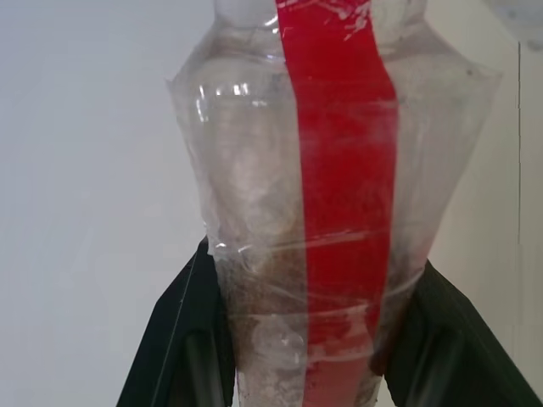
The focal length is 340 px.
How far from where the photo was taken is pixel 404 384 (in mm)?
67

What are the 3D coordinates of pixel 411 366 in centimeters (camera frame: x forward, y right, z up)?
(6.6, 2.7, -3.2)

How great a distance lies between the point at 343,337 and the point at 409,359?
0.58 inches

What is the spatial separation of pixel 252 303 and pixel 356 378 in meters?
0.028

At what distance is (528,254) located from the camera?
9.45 inches

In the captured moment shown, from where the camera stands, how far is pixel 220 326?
6.3 cm

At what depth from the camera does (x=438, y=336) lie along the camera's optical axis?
0.205 ft

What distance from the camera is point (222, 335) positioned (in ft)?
0.210

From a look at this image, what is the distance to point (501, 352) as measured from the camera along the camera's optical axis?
61 mm

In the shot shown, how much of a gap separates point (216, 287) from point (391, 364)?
0.041 m

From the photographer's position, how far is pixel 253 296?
0.213ft

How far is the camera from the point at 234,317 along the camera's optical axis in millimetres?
67

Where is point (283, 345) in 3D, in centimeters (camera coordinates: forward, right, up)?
(6.6, 0.2, -2.8)

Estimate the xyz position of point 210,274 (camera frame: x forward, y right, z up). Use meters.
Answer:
(0.067, -0.012, -0.014)

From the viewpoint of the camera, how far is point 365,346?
0.067 metres

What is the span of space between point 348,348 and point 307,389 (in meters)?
0.014
